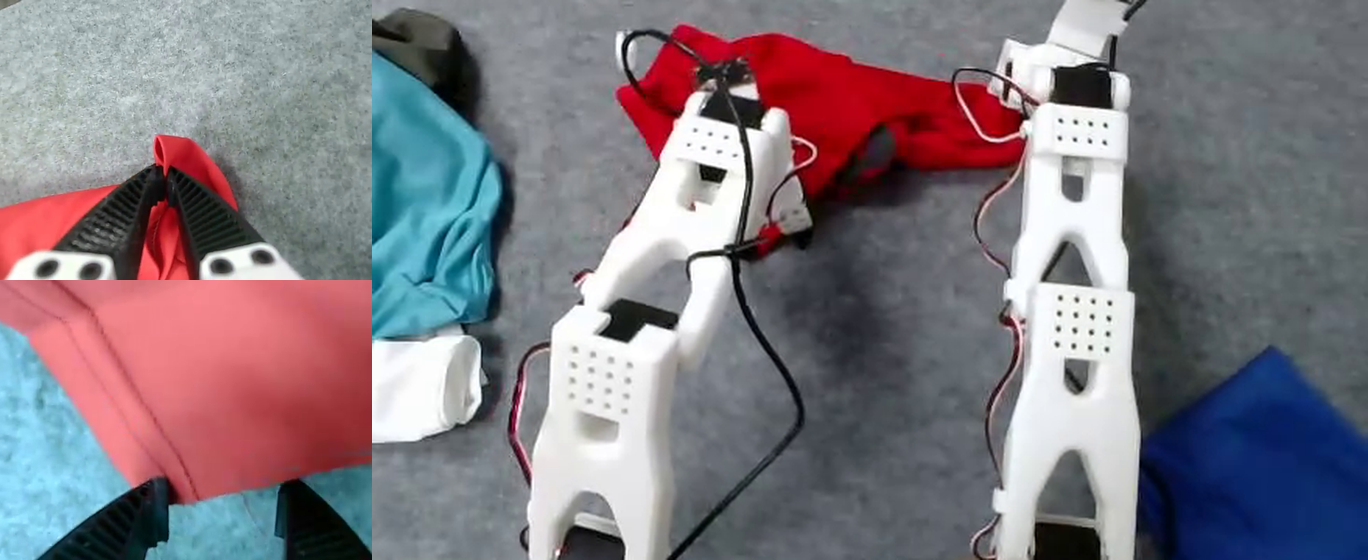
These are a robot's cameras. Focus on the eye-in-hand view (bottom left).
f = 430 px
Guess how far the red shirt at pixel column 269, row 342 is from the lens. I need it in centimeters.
11.6 centimeters.

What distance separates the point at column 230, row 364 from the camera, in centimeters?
11.9 centimeters.

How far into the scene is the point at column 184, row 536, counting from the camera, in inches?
5.6 inches.

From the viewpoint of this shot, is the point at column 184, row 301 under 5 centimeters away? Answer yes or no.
No.

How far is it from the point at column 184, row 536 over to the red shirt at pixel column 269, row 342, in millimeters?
70 millimeters.

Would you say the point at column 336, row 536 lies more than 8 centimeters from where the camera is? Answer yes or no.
Yes.

